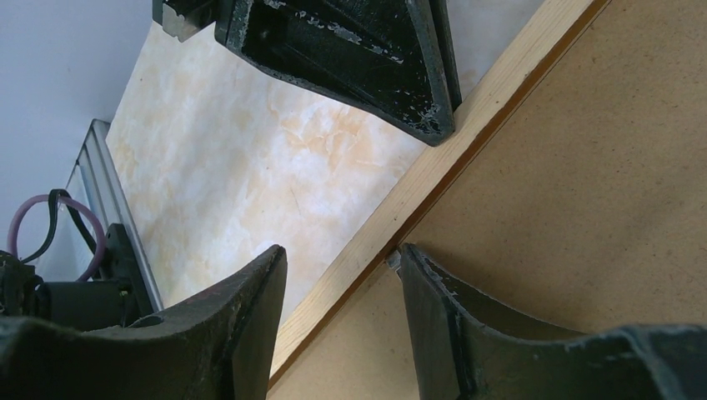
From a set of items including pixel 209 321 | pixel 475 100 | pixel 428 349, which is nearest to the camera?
pixel 209 321

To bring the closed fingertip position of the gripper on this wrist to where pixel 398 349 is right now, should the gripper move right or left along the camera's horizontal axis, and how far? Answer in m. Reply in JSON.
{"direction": "right", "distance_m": 0.023}

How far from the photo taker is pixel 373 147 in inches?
7.34

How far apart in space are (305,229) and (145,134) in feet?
0.90

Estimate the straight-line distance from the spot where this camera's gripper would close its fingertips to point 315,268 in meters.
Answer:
0.06

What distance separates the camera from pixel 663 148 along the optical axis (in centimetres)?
10.7

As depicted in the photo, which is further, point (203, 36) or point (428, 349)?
point (203, 36)

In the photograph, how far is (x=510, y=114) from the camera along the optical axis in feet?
0.44

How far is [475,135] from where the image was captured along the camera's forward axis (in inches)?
5.27

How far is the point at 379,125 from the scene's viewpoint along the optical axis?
18.6 centimetres

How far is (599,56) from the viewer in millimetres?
119

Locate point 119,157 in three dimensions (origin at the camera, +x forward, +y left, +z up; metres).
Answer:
(0.421, 0.276, 0.054)

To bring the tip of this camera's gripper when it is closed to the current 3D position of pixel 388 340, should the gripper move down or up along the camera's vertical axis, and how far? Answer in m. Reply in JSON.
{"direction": "down", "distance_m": 0.039}

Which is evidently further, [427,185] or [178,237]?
[178,237]

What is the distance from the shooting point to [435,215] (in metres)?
0.15

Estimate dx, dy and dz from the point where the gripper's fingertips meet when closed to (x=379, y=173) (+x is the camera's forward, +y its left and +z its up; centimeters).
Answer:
(3.2, -1.7, 3.5)

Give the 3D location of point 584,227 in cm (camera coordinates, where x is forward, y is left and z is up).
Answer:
(11.6, -7.5, -0.8)

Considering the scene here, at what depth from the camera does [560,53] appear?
0.410ft

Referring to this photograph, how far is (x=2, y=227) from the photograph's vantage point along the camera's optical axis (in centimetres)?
51.1

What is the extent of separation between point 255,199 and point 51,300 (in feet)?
0.62

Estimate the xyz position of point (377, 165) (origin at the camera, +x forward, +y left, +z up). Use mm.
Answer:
(183, -12, 19)

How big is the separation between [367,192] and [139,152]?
314 millimetres

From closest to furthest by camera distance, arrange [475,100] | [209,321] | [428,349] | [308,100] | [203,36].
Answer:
[209,321]
[428,349]
[475,100]
[308,100]
[203,36]

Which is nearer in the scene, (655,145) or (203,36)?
(655,145)

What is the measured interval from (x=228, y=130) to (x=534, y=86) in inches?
8.67

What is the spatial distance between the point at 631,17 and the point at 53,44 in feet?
1.84

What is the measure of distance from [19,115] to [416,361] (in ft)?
1.89
